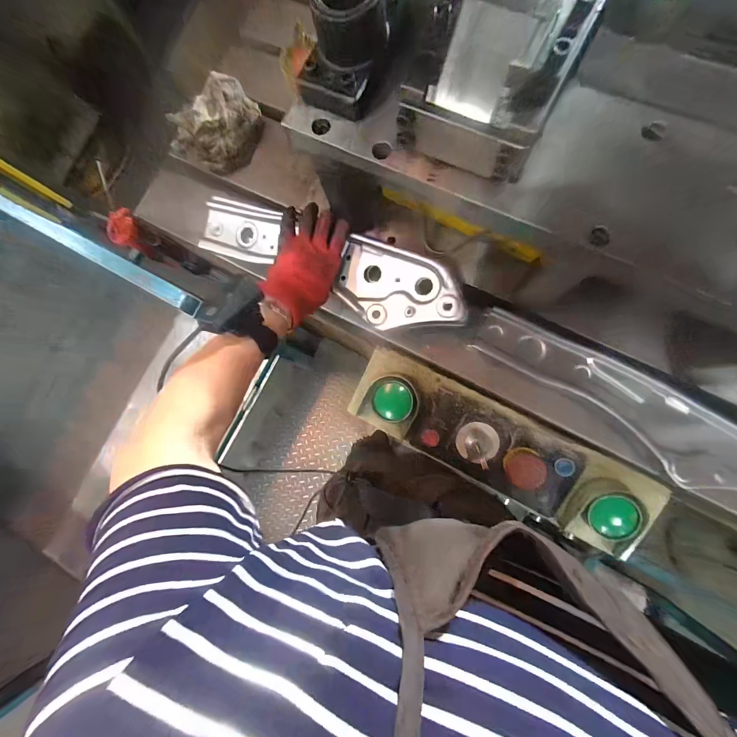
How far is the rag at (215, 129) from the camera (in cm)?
62.9
